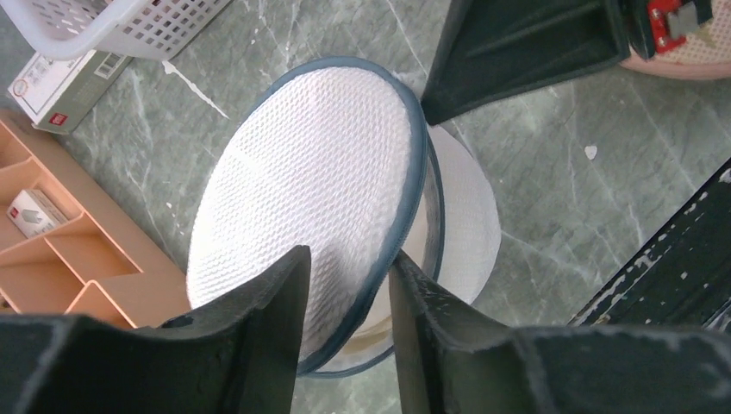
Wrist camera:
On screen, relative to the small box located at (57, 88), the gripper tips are lower.
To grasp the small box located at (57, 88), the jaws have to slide left.
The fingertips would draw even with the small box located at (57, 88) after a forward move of 22.2 cm.
